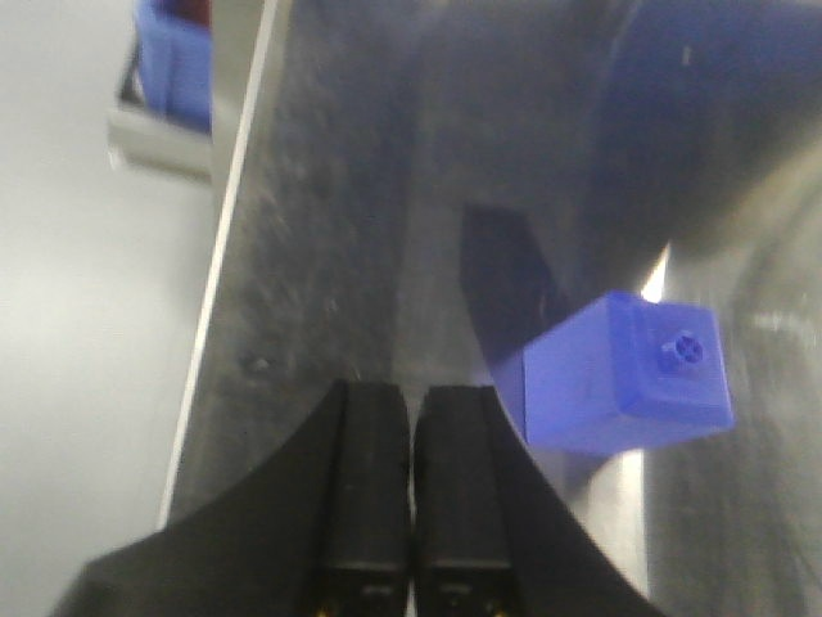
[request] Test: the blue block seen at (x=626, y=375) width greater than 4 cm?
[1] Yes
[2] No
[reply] [1] Yes
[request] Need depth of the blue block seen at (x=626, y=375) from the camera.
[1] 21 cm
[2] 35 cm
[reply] [1] 21 cm
